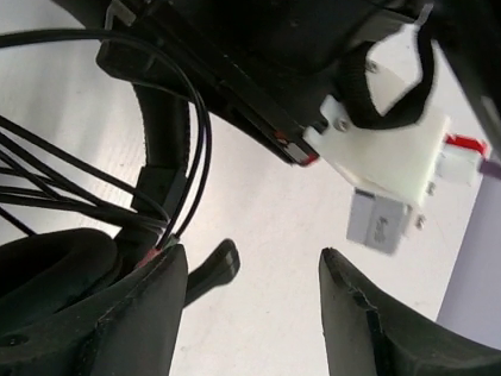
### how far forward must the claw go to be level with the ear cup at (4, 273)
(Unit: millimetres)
11 mm or so.

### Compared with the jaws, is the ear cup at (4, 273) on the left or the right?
For the ear cup at (4, 273), it's left.

